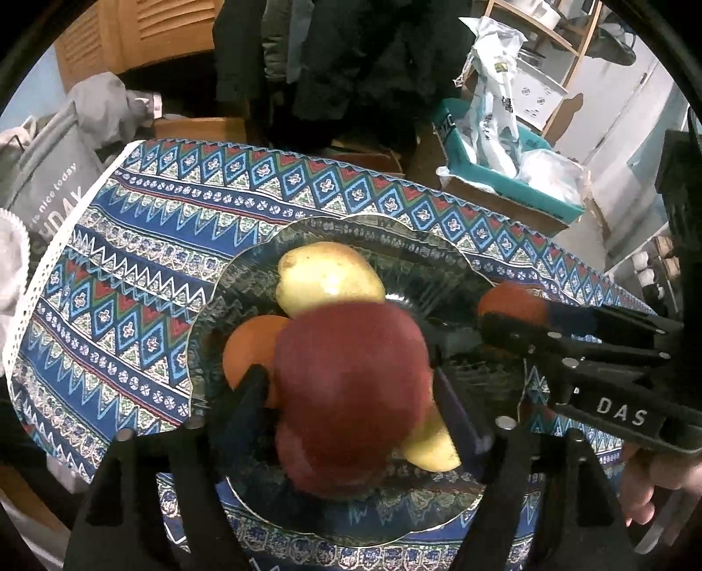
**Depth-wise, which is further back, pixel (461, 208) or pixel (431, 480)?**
pixel (461, 208)

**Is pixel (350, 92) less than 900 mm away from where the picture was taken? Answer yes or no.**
yes

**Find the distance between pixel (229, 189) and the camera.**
255 mm

